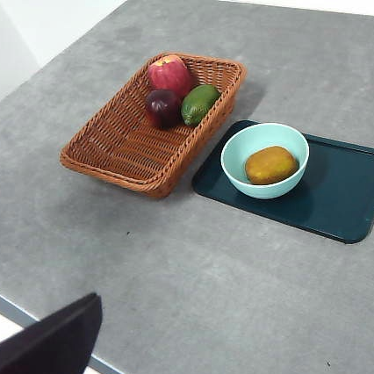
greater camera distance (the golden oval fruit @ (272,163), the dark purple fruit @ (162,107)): The dark purple fruit
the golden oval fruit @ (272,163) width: 3 inches
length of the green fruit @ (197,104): 3 inches
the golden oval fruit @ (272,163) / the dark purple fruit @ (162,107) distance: 9 inches
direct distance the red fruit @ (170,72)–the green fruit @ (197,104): 4 inches
